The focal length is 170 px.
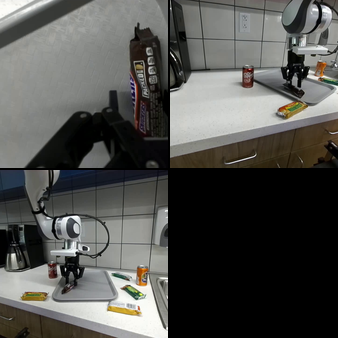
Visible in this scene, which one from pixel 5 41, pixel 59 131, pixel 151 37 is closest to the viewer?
pixel 59 131

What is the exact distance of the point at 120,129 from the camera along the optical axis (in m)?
0.094

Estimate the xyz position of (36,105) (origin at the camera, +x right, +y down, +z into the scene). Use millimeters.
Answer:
(-54, 25, 205)

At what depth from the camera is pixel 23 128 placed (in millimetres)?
213

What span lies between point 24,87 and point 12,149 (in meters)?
0.078

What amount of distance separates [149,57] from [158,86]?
28 mm

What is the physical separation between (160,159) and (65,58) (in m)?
0.145

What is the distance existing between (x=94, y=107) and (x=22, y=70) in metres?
0.089

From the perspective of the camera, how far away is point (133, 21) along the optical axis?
0.560ft

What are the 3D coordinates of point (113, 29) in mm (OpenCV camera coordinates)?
(31, -57, 176)

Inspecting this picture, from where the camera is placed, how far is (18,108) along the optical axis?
209 millimetres

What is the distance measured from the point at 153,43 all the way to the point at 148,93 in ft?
0.152

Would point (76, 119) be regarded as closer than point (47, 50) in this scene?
Yes

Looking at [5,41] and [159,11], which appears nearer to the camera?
[159,11]

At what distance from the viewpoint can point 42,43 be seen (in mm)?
191

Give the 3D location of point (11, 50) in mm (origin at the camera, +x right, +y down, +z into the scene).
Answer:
(-77, -37, 198)

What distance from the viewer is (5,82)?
206 millimetres

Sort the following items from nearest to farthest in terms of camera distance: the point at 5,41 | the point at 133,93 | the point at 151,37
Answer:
the point at 151,37
the point at 133,93
the point at 5,41

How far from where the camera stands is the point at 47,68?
0.195 metres

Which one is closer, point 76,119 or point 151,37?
point 76,119

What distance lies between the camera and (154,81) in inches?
5.74

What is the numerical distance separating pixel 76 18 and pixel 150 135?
14.1cm

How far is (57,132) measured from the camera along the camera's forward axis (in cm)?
10.4
